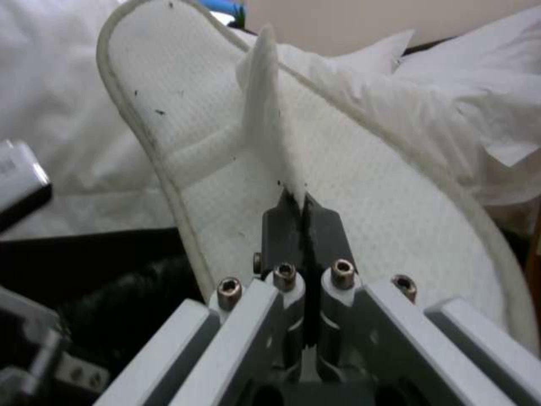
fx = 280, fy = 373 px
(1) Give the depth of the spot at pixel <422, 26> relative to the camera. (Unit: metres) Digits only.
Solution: 1.340
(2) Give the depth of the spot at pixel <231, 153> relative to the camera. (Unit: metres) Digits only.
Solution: 0.172
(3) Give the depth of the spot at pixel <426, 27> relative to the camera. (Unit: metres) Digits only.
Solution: 1.323
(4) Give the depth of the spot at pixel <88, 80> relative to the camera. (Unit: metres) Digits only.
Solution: 0.321
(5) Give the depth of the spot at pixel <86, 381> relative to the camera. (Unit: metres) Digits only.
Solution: 0.159
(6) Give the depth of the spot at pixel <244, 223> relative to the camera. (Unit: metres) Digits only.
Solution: 0.153
